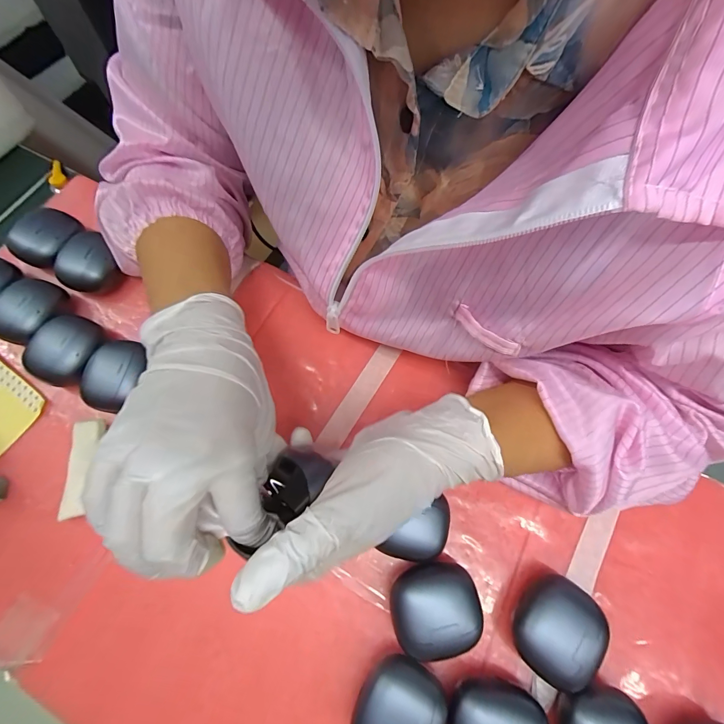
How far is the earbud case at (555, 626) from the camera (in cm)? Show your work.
Opposite edges: (519, 600), (600, 665)
True size ≈ 6.8 cm
Size in pixels = √((600 - 519)² + (665 - 600)²) = 104 px
Focal length ≈ 340 px
Depth = focal length × true size / size in pixels = 340 × 6.8 / 104 = 22.2 cm
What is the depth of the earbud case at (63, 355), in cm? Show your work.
Opposite edges: (81, 316), (41, 380)
True size ≈ 6.1 cm
Size in pixels = √((81 - 41)² + (380 - 316)²) = 75 px
Depth = focal length × true size / size in pixels = 340 × 6.1 / 75 = 27.7 cm
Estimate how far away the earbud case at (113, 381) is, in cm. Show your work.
Opposite edges: (132, 341), (93, 408)
True size ≈ 6.2 cm
Size in pixels = √((132 - 93)² + (408 - 341)²) = 78 px
Depth = focal length × true size / size in pixels = 340 × 6.2 / 78 = 27.0 cm
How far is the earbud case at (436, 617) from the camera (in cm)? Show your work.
Opposite edges: (436, 561), (436, 661)
True size ≈ 6.6 cm
Size in pixels = 661 - 561 = 100 px
Depth = focal length × true size / size in pixels = 340 × 6.6 / 100 = 22.4 cm
